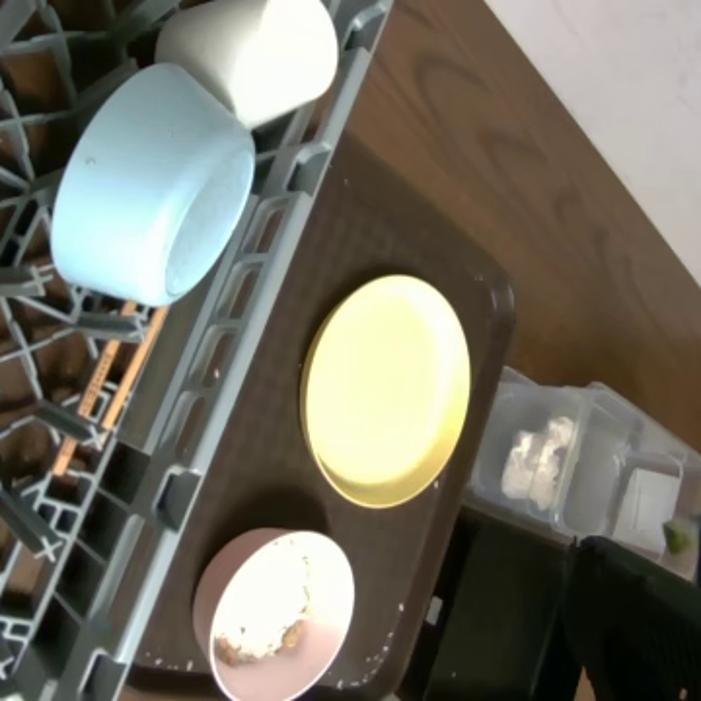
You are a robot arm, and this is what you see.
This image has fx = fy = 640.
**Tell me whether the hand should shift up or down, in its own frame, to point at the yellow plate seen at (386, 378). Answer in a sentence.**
It's down.

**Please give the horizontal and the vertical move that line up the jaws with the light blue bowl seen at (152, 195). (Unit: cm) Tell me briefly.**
4.9 centimetres left and 1.5 centimetres up, roughly.

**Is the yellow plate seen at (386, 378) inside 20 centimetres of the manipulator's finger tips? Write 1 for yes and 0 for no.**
0

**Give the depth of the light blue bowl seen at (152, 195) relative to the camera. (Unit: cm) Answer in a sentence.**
Its depth is about 26.3 centimetres.

